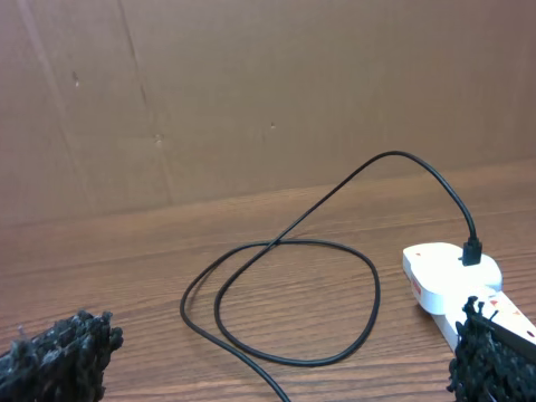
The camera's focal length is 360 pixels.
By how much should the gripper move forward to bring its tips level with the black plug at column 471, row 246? 18.4 cm
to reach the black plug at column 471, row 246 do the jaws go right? yes
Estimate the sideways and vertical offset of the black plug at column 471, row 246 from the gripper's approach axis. 15.2 cm to the right; 8.8 cm down
